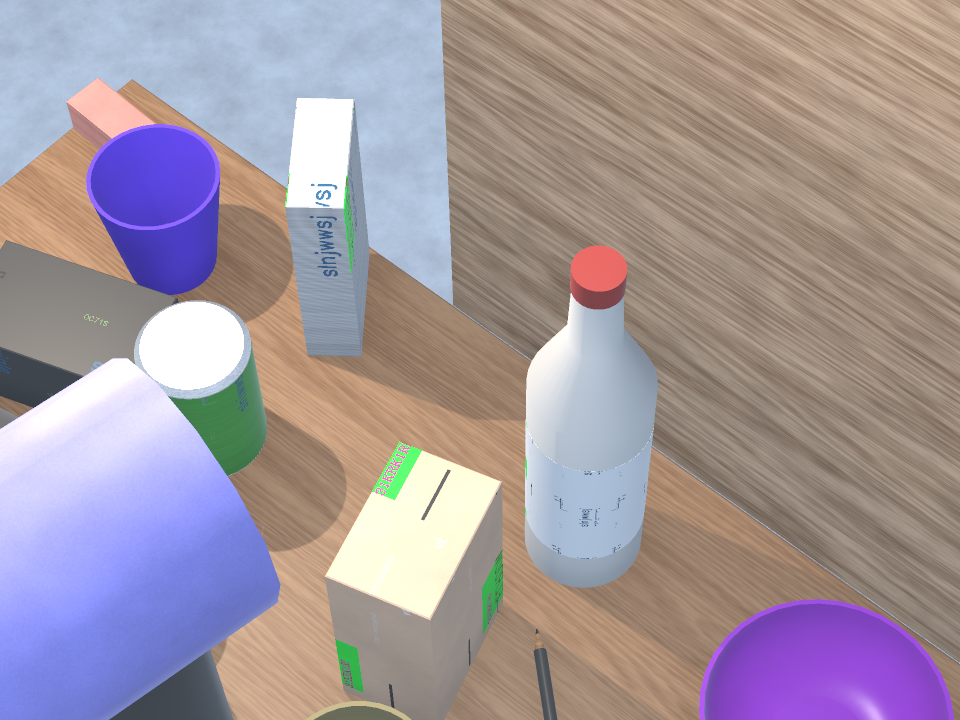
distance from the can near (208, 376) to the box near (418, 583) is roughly 0.2 m
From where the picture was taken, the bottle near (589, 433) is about 1.2 m away.
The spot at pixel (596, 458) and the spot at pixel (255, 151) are 1.3 m apart.
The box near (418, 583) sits 1.2 m from the camera.
